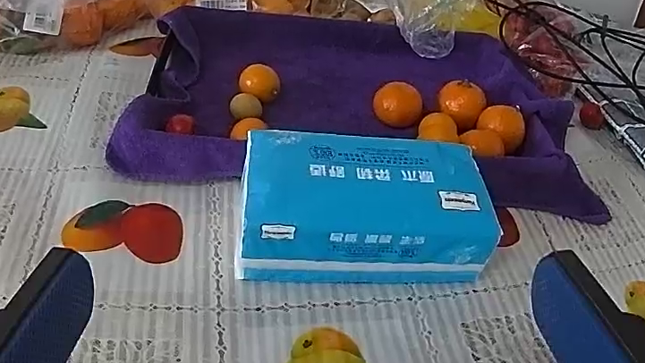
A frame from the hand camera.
Operator: If the image were spun a whole turn in its own plane, would the orange at x=498, y=118 lie to the left or right of the blue tissue pack?
Robot: right
Operator: Reading the image from its right edge, does the orange at x=498, y=118 come later than the blue tissue pack?
Robot: no
Operator: In pixel coordinates where y counts downward from the top row, which of the orange at x=498, y=118 or the blue tissue pack has the smaller y value?
Robot: the orange
Operator: With pixel rows counted downward from the top edge, which has the smaller row number, the blue tissue pack or the orange at x=498, y=118?
Robot: the orange
